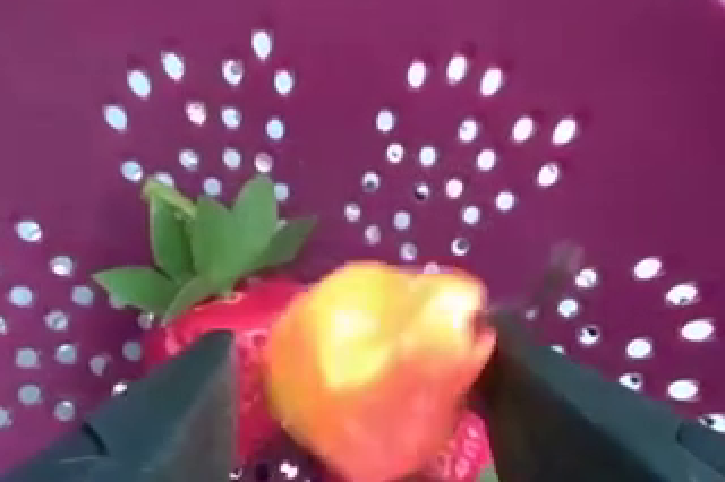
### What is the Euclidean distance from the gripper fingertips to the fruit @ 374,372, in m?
0.005 metres

